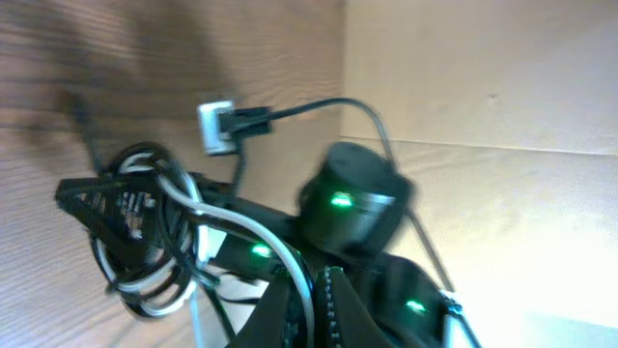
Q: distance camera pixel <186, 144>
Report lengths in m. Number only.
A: 0.373
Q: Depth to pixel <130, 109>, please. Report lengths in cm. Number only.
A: 30.2
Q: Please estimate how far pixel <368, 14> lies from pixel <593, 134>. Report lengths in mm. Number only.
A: 571
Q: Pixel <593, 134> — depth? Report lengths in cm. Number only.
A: 66.1
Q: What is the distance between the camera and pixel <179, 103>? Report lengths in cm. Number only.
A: 35.5
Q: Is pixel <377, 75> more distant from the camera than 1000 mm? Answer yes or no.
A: no
